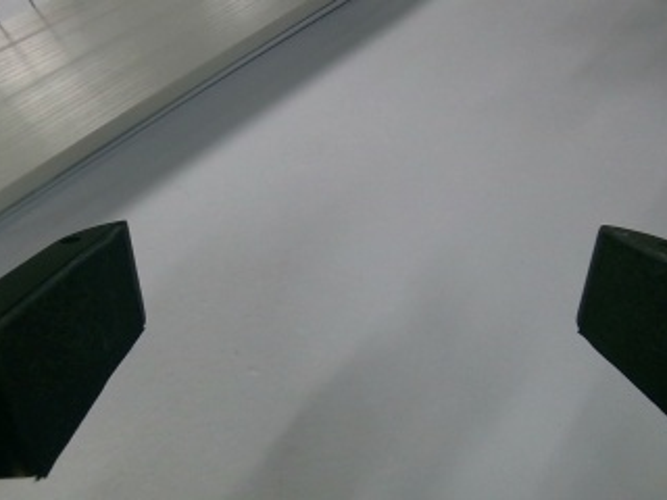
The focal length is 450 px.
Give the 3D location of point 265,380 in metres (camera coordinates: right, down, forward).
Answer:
(-0.024, 0.046, 0.160)

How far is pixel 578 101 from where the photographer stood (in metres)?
0.234

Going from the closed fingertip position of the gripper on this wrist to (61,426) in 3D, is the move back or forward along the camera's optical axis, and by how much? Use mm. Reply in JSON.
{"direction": "back", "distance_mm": 45}

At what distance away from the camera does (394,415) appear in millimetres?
150

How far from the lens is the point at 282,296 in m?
0.179

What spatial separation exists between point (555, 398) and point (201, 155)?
0.189 meters

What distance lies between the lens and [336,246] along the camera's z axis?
191mm

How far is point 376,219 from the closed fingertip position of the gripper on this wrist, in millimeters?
88

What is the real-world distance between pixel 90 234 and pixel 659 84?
0.915ft

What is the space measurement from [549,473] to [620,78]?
211 millimetres

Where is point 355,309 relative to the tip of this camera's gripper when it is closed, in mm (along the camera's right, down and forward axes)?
(-1, 21, 62)

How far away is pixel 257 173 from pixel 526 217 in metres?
0.124

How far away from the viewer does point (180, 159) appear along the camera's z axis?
0.748ft

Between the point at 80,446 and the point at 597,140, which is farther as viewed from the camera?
the point at 597,140

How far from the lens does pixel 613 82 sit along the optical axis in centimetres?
24.1

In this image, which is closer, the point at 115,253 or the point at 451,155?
the point at 115,253

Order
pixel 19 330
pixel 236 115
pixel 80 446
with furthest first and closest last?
pixel 236 115 > pixel 80 446 > pixel 19 330

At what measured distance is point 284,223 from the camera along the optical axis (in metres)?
0.200

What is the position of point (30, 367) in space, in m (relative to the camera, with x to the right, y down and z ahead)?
(-0.042, 0.016, 0.062)

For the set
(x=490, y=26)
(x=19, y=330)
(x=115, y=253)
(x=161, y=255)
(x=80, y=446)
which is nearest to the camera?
(x=19, y=330)

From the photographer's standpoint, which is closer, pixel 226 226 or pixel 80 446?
pixel 80 446

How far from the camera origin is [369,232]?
0.194 m

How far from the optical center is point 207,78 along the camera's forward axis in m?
0.254

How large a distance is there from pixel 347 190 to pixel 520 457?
12.6cm

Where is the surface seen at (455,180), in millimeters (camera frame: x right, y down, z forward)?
(56, -32, 208)

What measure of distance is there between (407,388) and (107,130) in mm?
190

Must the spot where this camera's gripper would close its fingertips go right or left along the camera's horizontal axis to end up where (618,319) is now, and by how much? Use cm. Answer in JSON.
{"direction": "right", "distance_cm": 4.3}
